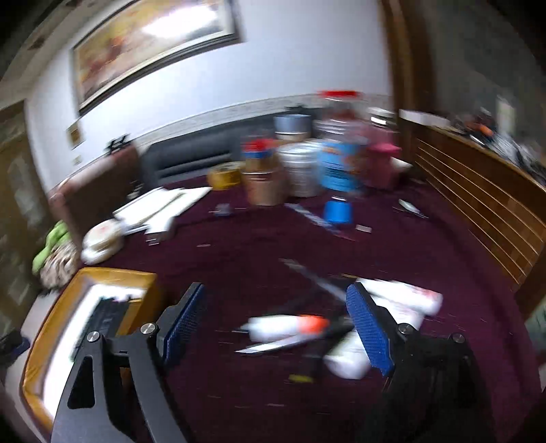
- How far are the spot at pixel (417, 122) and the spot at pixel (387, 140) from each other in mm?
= 850
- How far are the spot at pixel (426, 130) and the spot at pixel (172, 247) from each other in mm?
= 1328
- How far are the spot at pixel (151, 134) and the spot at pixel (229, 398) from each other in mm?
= 1991
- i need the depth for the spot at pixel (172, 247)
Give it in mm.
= 368
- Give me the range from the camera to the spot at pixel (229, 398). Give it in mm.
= 151
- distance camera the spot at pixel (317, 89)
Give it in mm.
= 1331
